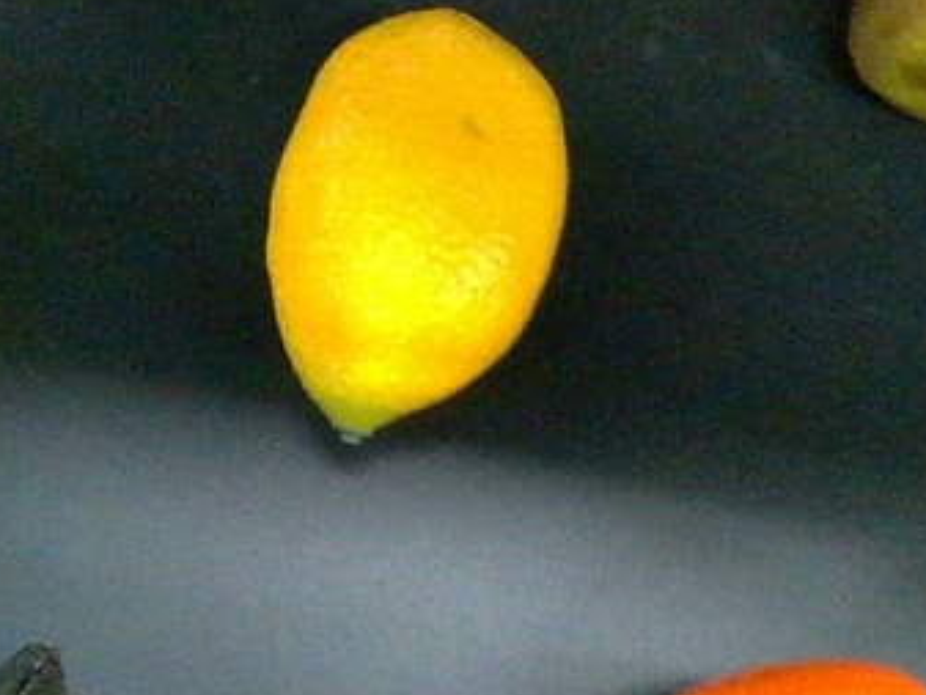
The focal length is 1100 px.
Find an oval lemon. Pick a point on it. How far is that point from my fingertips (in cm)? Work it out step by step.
Where the fingertips would meet: at (498, 690), depth ≈ 10.0 cm
Oval lemon: at (416, 215), depth ≈ 20.5 cm
Forward = object depth - fingertip depth = 20.5 - 10.0 = 10.5 cm
Right of the fingertips ≈ -0.7 cm
Down from the fingertips ≈ -6.5 cm
Total distance = √(forward² + right² + down²) = √(10.5² + (-0.7)² + (-6.5)²) = 12.4 cm
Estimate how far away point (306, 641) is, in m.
0.247
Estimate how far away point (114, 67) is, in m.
0.270
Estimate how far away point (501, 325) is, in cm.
21.4
